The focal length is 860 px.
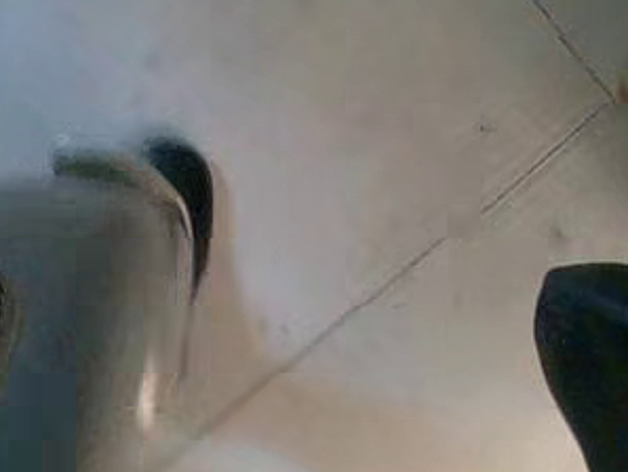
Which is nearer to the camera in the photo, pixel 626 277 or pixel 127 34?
pixel 626 277

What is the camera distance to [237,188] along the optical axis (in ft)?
2.07

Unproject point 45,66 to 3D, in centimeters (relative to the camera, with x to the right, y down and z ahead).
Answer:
(-19.8, -12.5, 60.5)

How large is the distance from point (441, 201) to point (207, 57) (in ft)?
0.66

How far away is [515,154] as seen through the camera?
64.3 centimetres

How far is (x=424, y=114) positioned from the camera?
2.054 ft

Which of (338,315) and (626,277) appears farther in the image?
(338,315)

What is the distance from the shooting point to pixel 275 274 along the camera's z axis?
0.64 meters

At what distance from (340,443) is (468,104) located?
0.28m

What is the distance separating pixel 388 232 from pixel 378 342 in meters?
0.09

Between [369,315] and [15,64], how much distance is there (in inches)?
12.83

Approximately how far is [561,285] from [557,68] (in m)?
0.58

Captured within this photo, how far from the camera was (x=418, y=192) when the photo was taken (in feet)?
2.07

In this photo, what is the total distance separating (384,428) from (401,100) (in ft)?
0.85

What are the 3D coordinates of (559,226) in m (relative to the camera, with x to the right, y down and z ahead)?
(0.181, -0.008, 0.660)

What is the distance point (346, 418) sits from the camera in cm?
69.4

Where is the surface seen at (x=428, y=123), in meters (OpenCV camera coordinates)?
(0.082, -0.082, 0.626)

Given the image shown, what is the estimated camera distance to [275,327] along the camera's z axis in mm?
649

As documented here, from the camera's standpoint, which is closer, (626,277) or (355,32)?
(626,277)

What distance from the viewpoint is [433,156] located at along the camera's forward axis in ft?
2.06

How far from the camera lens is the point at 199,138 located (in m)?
0.63
